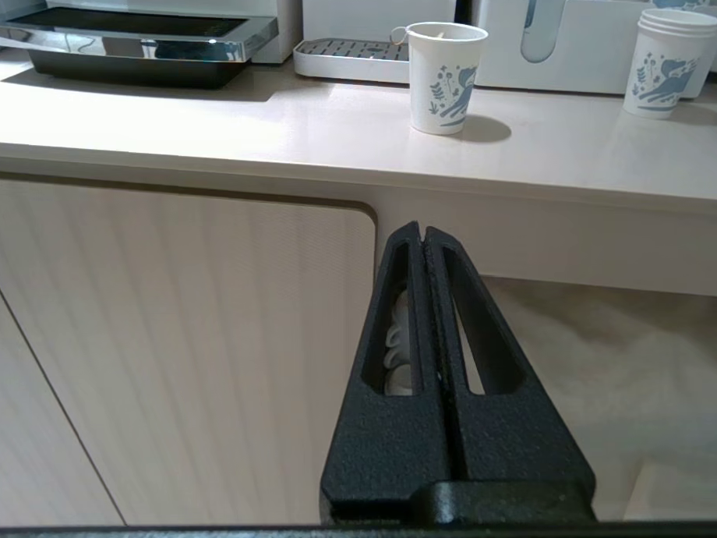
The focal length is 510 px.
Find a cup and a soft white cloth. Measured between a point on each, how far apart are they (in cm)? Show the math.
Cup: pixel (677, 32), depth: about 49.9 cm
Soft white cloth: pixel (711, 391), depth: about 67.5 cm
Difference across the image: about 42.9 cm
Depth difference = 67.5 - 49.9 = 17.6 cm
Straight-line distance = sqrt(difference across the image^2 + depth difference^2) = sqrt(42.9^2 + 17.6^2) = 46.4 cm
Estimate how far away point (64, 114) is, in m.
0.494
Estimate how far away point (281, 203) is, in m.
0.441
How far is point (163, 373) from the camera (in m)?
0.593
